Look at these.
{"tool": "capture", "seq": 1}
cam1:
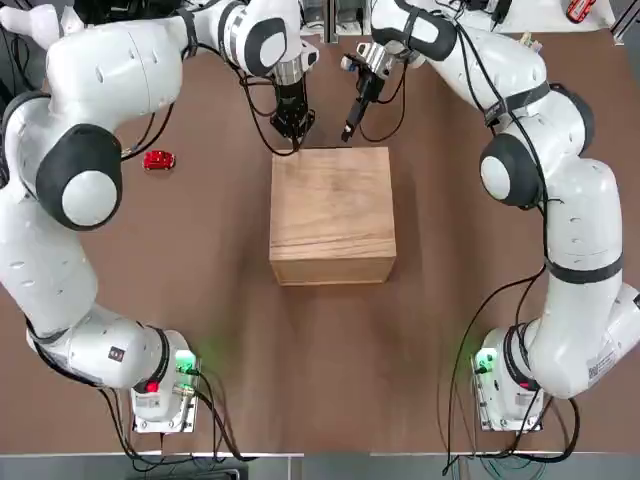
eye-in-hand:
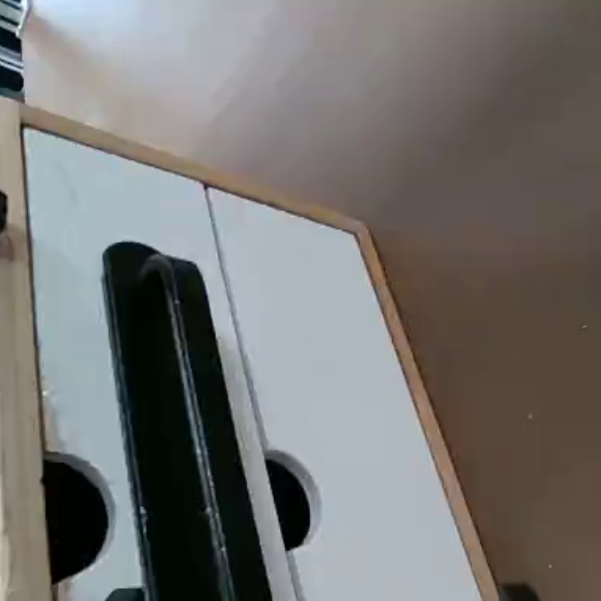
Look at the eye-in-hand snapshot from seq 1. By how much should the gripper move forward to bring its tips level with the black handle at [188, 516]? 37 mm.
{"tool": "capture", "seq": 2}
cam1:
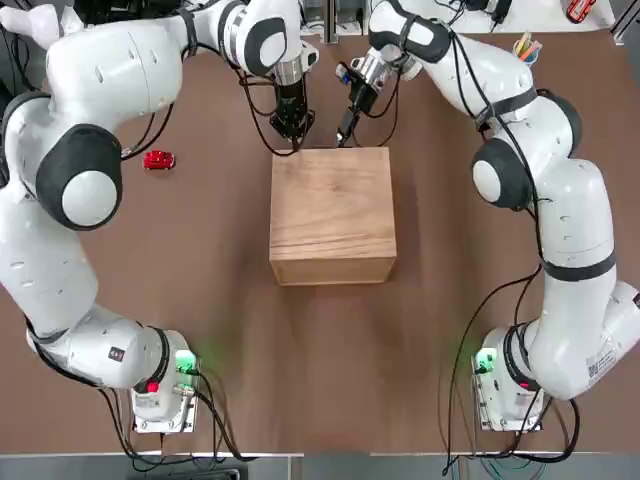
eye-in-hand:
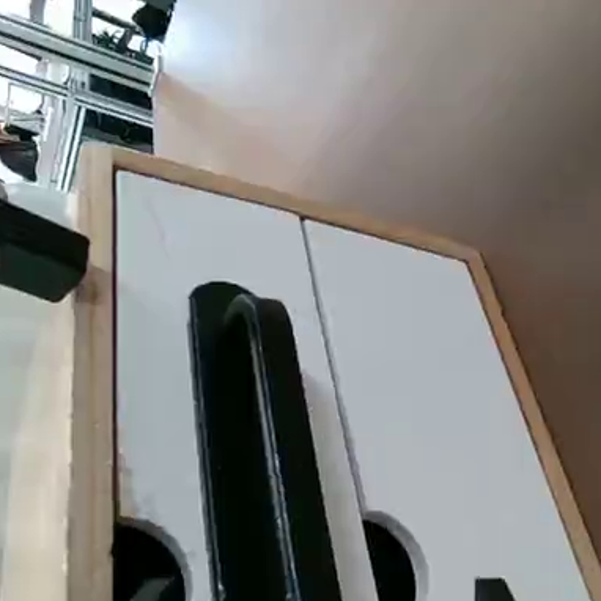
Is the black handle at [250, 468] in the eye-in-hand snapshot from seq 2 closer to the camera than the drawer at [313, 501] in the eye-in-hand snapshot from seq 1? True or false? True.
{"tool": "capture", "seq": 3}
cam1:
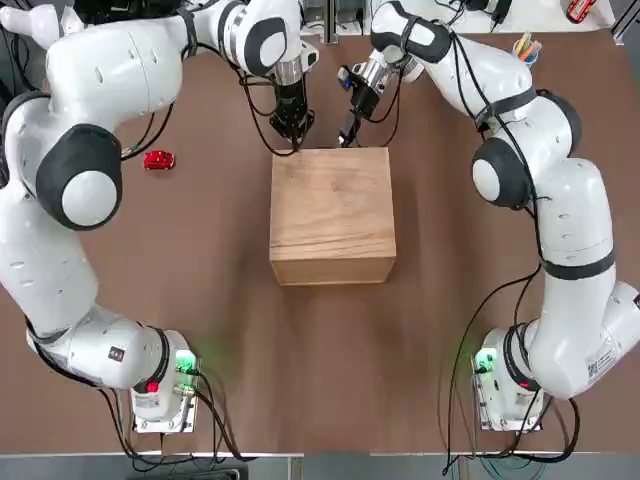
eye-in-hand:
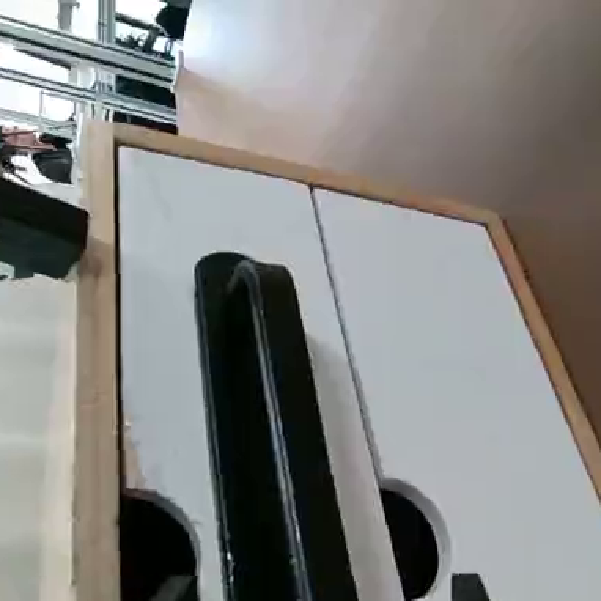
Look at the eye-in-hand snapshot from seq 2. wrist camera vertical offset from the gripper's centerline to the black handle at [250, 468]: Up: 23 mm.
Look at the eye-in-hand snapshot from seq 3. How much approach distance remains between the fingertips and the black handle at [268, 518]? 14 mm.
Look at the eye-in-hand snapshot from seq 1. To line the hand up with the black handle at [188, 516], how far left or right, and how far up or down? Left: 47 mm, then up: 6 mm.
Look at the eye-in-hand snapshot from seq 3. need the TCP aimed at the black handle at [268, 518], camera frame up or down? Up.
